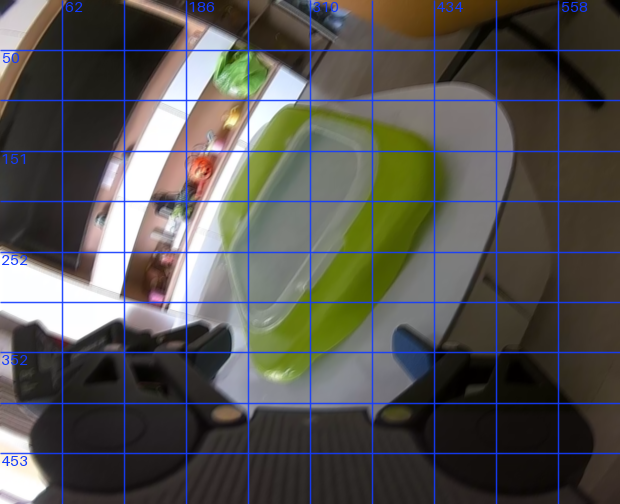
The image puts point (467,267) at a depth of 0.15 m.
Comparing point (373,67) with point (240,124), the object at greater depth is point (240,124).
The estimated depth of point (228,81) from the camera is 1.44 m.
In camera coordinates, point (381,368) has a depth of 0.18 m.
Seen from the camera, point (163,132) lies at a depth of 1.35 m.
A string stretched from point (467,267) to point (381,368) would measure 0.09 m.
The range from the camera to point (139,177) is 1.37 m.
